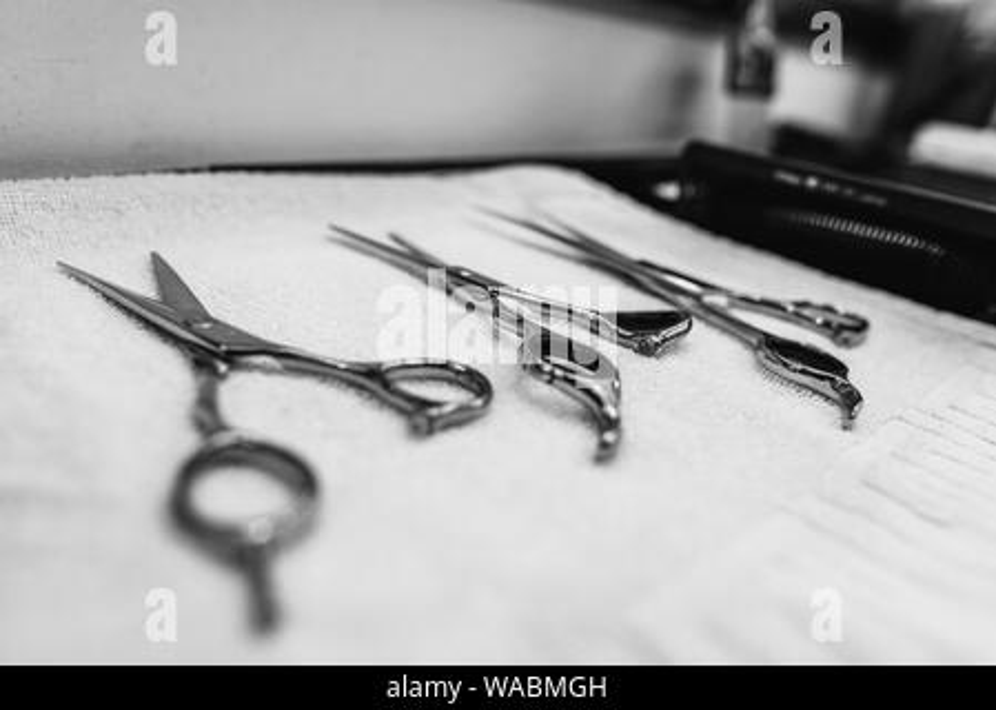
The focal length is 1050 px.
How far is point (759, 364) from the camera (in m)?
0.42
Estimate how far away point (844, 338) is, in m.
0.46
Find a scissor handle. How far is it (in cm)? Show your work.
Location: (398, 382)
Endpoints: (273, 356), (489, 404)
Size in pixels = √((489 − 273)² + (404 − 356)²) = 221 px
Physical size ≈ 7.3 cm
Depth = focal length × physical size / size in pixels = 1050 × 7.3 / 221 = 34.7 cm
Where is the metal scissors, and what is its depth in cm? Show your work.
Location: (256, 453)
Endpoints: (61, 267), (460, 422)
Size in pixels = √((460 − 61)² + (422 − 267)²) = 428 px
Physical size ≈ 12.8 cm
Depth = focal length × physical size / size in pixels = 1050 × 12.8 / 428 = 31.4 cm
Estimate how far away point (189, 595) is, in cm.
26.3
